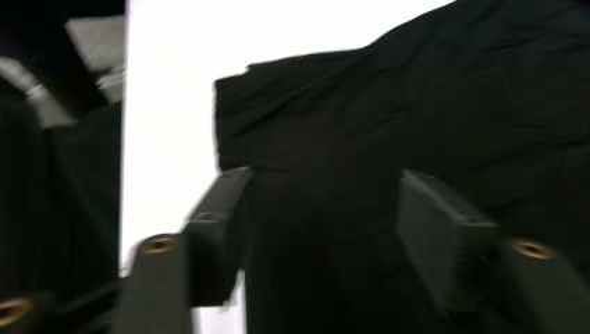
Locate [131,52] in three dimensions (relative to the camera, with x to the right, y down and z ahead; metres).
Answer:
(-0.120, -0.084, 0.221)

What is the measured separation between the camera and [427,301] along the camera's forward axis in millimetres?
100

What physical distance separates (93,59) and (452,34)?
1448mm

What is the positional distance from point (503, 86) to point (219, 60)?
0.166 m

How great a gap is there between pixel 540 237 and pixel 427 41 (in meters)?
0.112

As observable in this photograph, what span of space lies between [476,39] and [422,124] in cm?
6.6

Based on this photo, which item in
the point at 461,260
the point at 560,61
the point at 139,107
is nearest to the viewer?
the point at 461,260

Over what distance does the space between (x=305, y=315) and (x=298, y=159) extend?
0.222ft

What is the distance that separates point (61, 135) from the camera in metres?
0.256

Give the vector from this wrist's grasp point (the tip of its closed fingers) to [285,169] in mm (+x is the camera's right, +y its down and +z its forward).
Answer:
(-13, -5, 29)

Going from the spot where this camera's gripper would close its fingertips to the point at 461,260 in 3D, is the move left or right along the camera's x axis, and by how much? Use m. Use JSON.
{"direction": "right", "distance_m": 0.026}

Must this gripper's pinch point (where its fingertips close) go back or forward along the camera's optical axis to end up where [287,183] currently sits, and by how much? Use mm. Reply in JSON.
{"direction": "forward", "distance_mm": 24}

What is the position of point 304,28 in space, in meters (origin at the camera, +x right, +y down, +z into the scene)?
(0.007, -0.096, 0.208)

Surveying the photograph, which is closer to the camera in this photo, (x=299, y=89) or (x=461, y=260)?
(x=461, y=260)

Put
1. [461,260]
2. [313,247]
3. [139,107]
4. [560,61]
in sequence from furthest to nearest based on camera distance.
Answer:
[139,107]
[560,61]
[313,247]
[461,260]

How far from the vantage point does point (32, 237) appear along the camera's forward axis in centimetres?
19.6

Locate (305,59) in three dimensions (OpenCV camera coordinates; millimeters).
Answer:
(6, -61, 172)

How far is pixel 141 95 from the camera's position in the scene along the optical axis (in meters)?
0.199

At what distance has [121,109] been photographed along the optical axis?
25.6cm

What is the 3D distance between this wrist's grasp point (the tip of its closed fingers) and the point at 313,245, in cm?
2.5

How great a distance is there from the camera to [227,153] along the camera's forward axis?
0.502 ft

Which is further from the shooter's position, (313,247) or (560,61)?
(560,61)

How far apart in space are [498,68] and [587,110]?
0.041 m

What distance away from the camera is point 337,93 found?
0.161m

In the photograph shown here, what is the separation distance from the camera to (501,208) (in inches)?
4.32

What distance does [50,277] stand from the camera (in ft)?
0.641
